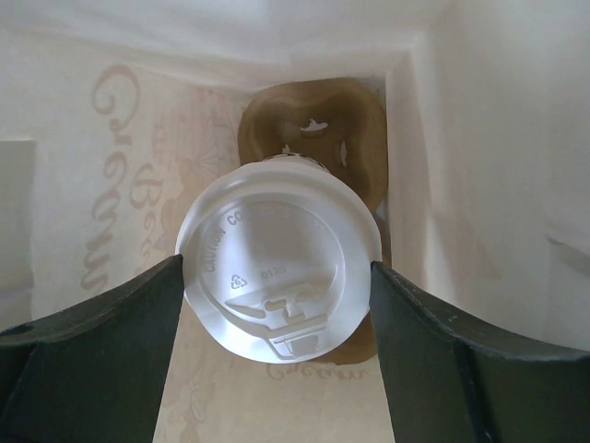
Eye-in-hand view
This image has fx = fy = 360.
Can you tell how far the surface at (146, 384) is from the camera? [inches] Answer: Around 4.1 inches
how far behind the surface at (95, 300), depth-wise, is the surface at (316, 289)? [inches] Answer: Around 2.0 inches
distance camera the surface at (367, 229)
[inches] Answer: Around 5.5 inches
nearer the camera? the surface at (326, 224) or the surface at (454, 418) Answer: The surface at (454, 418)
